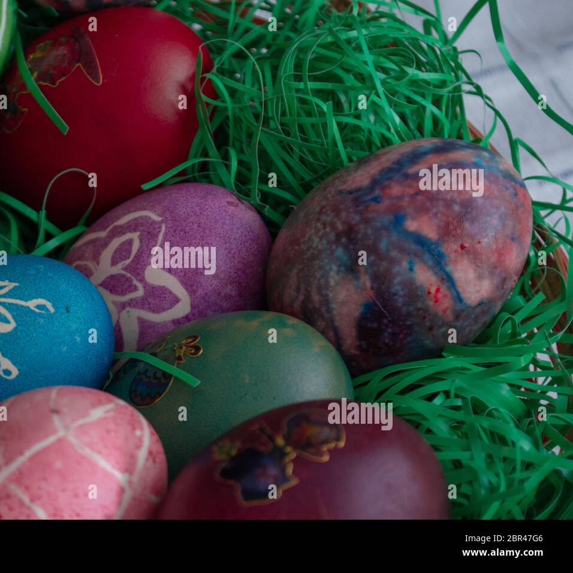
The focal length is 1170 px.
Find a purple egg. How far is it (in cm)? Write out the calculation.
Position in the image: (175, 259)
Edges: (90, 280), (268, 236)
Size in pixels = √((268 - 90)² + (280 - 236)²) = 183 px
True size ≈ 4.2 cm
Depth = focal length · true size / size in pixels = 1170 · 4.2 / 183 = 26.9 cm
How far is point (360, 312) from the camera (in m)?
0.247
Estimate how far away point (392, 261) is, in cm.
24.2
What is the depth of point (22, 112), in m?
0.294
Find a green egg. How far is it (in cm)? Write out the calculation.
Position in the image: (229, 376)
Edges: (115, 394), (334, 350)
Size in pixels = √((334 - 115)² + (394 - 350)²) = 223 px
True size ≈ 4.5 cm
Depth = focal length · true size / size in pixels = 1170 · 4.5 / 223 = 23.6 cm
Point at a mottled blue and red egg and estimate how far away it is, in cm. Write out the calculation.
Position in the image: (404, 251)
Edges: (274, 310), (526, 190)
Size in pixels = √((526 - 274)² + (310 - 190)²) = 279 px
True size ≈ 5.9 cm
Depth = focal length · true size / size in pixels = 1170 · 5.9 / 279 = 24.7 cm
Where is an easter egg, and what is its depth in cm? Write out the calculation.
Position in the image: (313, 469)
Edges: (170, 485), (439, 464)
Size in pixels = √((439 - 170)² + (485 - 464)²) = 270 px
True size ≈ 4.6 cm
Depth = focal length · true size / size in pixels = 1170 · 4.6 / 270 = 19.9 cm
